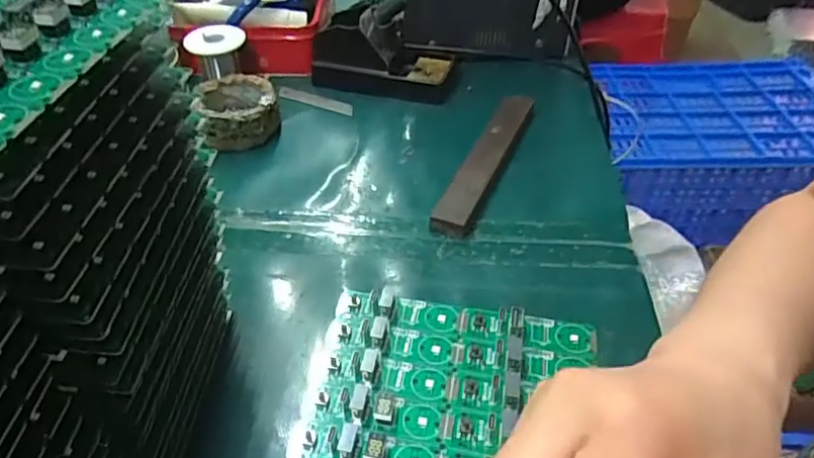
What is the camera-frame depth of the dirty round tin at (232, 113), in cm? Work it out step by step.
Edge pixels: (198, 113), (280, 113)
Actual size across the view: about 8.4 cm
Apparent size = 280 - 198 = 82 px
Focal length: about 600 px
Depth = focal length * actual size / apparent size = 600 * 8.4 / 82 = 61.5 cm
